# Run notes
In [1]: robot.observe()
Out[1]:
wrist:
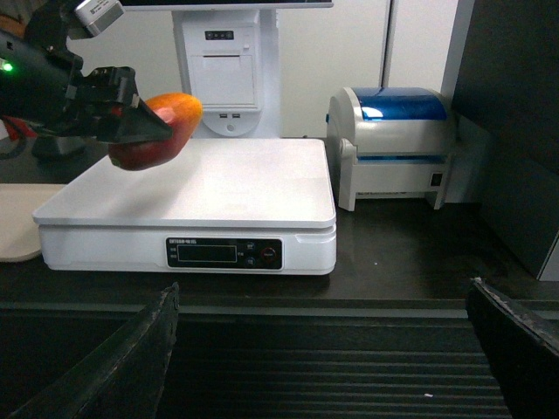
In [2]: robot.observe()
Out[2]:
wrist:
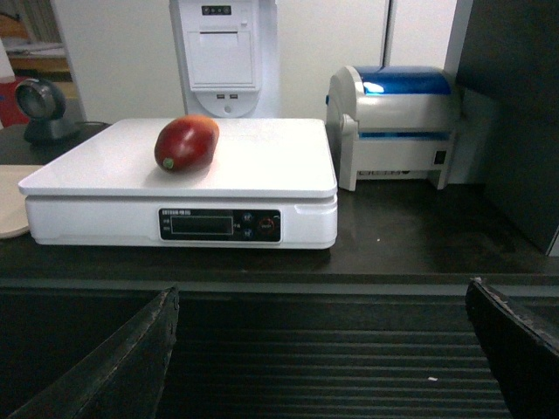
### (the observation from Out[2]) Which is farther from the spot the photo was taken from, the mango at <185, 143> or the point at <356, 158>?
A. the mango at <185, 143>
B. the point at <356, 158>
B. the point at <356, 158>

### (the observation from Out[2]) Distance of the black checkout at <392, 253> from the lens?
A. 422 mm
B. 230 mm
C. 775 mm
A. 422 mm

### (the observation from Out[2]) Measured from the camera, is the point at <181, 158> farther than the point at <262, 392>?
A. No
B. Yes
A. No

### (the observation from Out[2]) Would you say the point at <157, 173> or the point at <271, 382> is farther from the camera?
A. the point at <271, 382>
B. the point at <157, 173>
A. the point at <271, 382>

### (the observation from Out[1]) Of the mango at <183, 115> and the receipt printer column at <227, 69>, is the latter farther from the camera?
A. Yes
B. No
A. Yes

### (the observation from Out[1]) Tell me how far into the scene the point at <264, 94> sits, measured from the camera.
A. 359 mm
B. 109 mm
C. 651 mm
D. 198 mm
C. 651 mm

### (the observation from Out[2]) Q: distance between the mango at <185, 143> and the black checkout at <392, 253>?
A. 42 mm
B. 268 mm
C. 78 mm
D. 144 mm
B. 268 mm

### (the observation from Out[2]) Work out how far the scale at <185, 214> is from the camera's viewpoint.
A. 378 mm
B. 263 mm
A. 378 mm

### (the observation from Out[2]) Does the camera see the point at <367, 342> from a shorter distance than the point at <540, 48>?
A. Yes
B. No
B. No

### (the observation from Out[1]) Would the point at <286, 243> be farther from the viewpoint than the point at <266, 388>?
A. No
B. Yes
A. No

